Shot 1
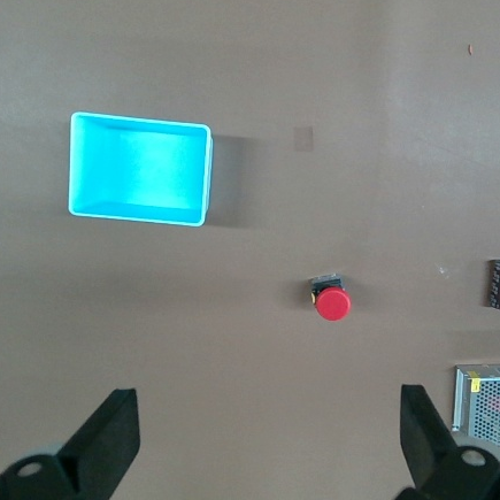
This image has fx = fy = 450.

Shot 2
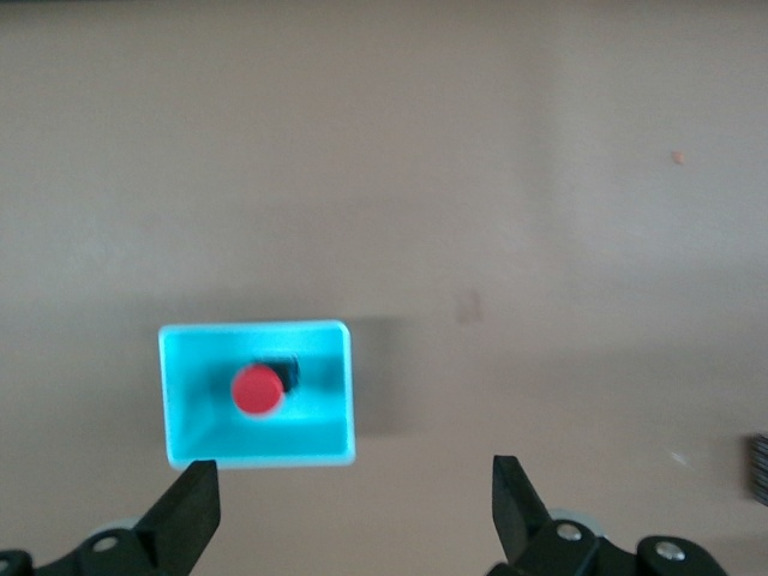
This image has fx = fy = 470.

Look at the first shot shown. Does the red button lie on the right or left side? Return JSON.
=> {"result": "right"}
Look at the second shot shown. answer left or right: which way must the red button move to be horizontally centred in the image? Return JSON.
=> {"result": "right"}
